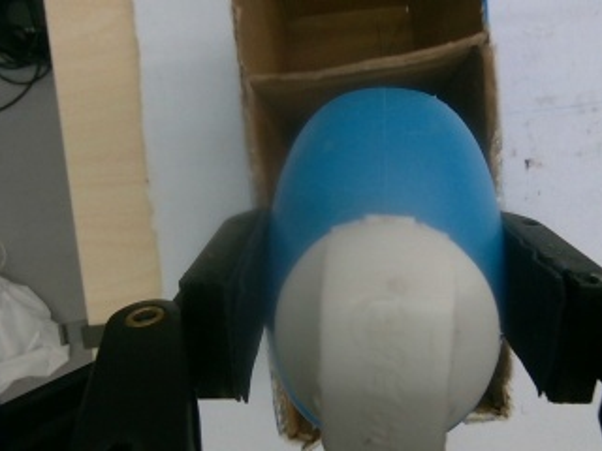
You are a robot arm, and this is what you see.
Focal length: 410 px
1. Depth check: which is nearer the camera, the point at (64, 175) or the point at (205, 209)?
The point at (205, 209) sits closer.
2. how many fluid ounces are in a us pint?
16 us fluid ounces
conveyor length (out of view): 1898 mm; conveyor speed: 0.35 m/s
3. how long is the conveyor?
the conveyor is 1898 mm long.
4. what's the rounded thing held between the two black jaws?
it looks like a plastic bottle seen from the top end.
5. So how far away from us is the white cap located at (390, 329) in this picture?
Maybe 5.8 centimetres.
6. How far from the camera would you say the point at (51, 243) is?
Depth: 112.7 centimetres.
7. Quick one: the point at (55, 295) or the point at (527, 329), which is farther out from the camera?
It would be the point at (55, 295).
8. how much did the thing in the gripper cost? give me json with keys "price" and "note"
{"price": null, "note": "can't tell the price from the photo"}
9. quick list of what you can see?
blue and white bottle, cardboard box, black gripper jaws, white surface, strip of light wood, dark cables, crumpled white plastic
